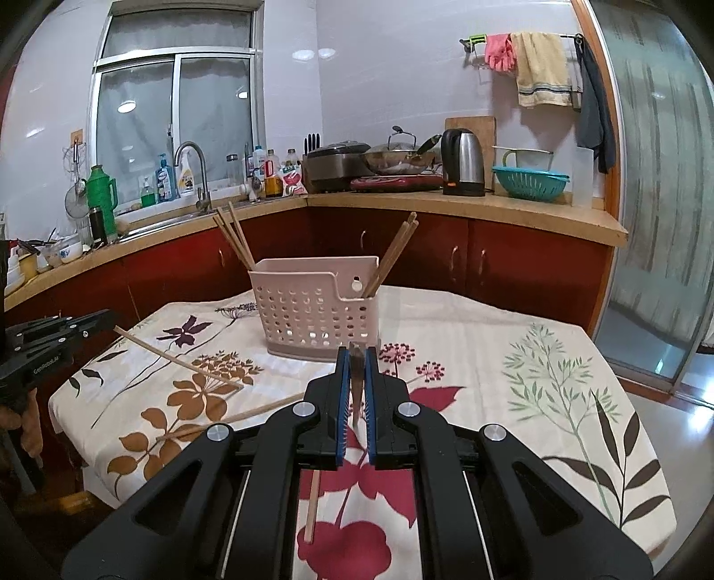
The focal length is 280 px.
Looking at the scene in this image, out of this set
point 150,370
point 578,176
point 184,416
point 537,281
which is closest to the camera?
point 184,416

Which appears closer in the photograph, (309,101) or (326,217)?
(326,217)

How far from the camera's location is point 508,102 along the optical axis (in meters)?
0.856

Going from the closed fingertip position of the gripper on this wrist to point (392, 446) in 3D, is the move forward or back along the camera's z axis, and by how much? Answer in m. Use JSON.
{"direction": "back", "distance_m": 0.062}

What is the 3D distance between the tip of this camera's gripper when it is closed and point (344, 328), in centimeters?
26.1

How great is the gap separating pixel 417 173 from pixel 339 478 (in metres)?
1.063

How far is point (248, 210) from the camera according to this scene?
95.5 centimetres

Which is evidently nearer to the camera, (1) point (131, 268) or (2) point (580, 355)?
(2) point (580, 355)

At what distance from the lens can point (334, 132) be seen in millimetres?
1628

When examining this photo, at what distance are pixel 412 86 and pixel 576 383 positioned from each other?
1.464 meters

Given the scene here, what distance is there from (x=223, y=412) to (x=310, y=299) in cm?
20.3

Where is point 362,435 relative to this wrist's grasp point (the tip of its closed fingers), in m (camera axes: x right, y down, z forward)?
(0.004, 0.132, 0.153)

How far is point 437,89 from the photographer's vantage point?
1056 mm

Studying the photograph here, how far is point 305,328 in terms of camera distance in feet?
1.308

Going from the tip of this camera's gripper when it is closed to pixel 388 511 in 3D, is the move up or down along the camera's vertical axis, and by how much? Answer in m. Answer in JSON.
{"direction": "down", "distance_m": 0.171}

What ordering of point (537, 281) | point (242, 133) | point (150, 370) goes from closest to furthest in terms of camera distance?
point (150, 370) < point (537, 281) < point (242, 133)

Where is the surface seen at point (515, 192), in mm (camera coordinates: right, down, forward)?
(556, -334, 817)

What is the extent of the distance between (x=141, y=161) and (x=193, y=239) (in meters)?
0.895

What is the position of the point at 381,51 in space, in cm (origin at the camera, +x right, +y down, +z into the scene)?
(13.6, -136.5, 115.0)

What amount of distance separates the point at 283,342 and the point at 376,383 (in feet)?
1.158

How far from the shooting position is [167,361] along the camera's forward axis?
41.1 cm

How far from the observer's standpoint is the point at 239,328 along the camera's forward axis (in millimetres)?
518

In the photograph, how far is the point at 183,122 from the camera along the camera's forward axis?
117.4cm

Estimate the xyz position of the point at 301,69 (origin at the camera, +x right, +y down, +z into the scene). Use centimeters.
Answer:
(-39.0, -151.1, 143.3)

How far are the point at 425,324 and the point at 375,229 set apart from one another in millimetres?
495

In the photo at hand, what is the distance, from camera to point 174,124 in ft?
3.621
